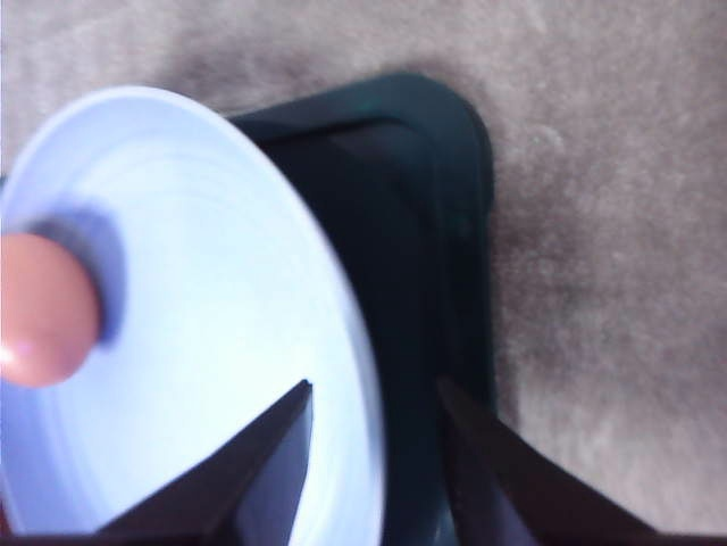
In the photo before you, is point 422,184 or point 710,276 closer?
point 710,276

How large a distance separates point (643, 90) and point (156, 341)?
168 mm

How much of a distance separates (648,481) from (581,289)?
0.045 m

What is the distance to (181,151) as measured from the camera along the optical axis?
15.9 cm

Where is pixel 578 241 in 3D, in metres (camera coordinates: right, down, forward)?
(0.047, -0.007, 0.118)

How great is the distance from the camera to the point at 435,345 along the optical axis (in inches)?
5.22

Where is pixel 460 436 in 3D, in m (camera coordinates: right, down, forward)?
(0.016, 0.031, 0.097)

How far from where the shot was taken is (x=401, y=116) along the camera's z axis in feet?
0.421

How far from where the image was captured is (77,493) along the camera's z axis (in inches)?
8.48

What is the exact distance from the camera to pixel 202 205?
0.163 m

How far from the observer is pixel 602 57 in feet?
0.368

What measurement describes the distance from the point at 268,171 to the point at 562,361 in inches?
3.35

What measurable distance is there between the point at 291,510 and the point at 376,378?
0.048 metres

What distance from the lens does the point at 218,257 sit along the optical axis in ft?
0.537

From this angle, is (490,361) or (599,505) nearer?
(599,505)

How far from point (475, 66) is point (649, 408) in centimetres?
8.9

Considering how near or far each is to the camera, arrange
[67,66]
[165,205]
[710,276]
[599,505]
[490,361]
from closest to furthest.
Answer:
[599,505], [710,276], [490,361], [165,205], [67,66]

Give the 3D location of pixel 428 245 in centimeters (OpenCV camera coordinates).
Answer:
(1.4, -0.7, 13.1)

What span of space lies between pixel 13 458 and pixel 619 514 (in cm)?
24.4

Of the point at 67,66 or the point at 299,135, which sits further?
the point at 67,66

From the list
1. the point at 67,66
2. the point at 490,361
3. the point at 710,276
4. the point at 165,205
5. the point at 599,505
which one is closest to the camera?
the point at 599,505

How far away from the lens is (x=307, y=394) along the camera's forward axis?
0.375ft

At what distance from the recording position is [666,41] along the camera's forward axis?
106 mm
